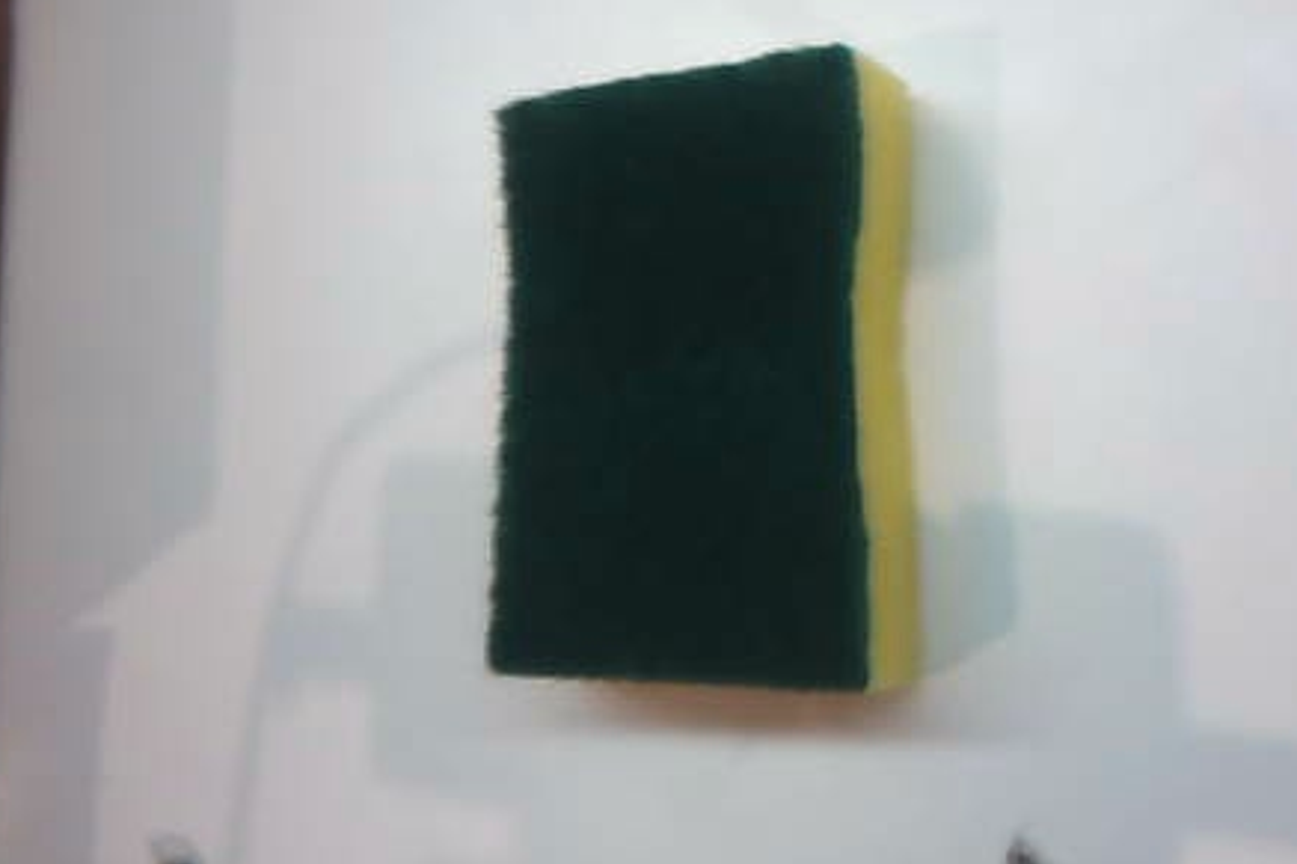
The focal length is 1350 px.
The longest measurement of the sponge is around 10 cm.
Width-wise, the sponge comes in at 7 cm.
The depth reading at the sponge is 23 cm.
